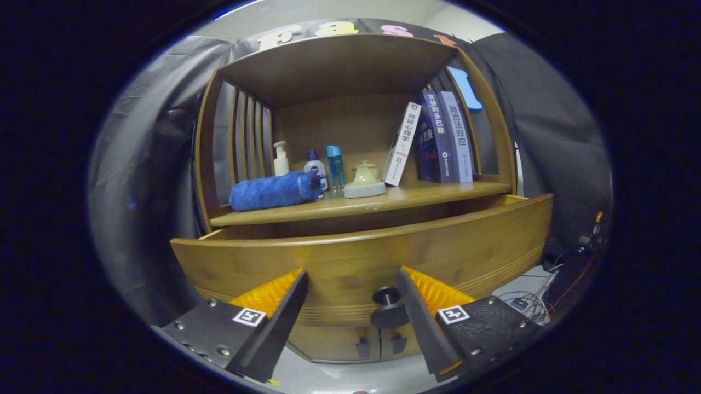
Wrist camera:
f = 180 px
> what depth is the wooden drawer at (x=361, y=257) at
14.4cm
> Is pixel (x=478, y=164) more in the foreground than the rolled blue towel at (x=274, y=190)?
no
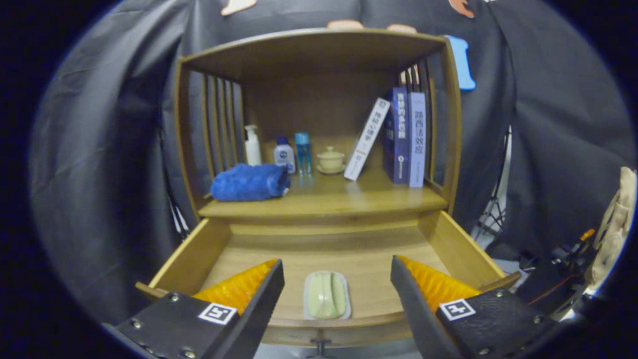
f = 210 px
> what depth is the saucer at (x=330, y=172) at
57.6cm
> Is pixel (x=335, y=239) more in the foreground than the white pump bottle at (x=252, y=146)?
yes
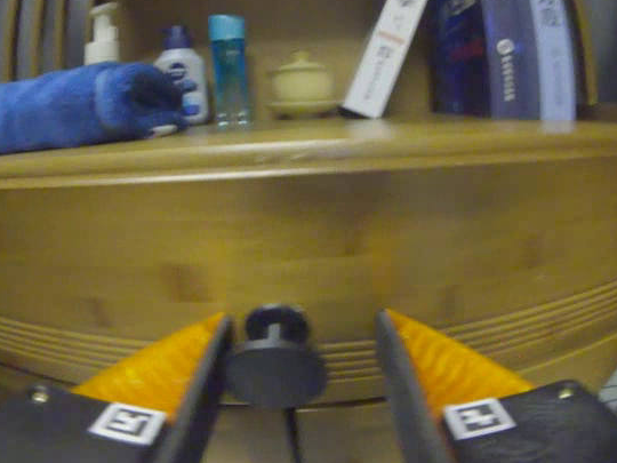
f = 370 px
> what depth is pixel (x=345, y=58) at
42.7cm
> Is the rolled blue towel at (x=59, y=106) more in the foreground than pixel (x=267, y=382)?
no
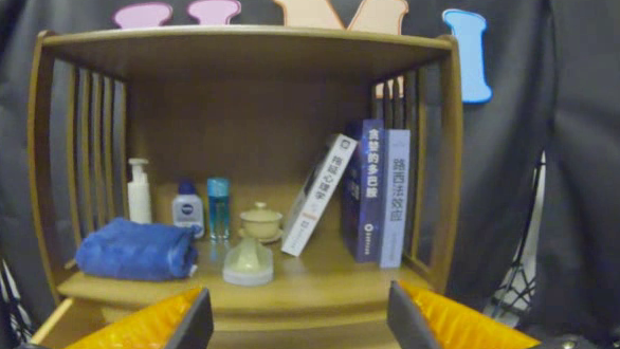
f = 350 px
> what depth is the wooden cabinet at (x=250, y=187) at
71.1cm
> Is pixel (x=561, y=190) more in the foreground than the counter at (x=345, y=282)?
no
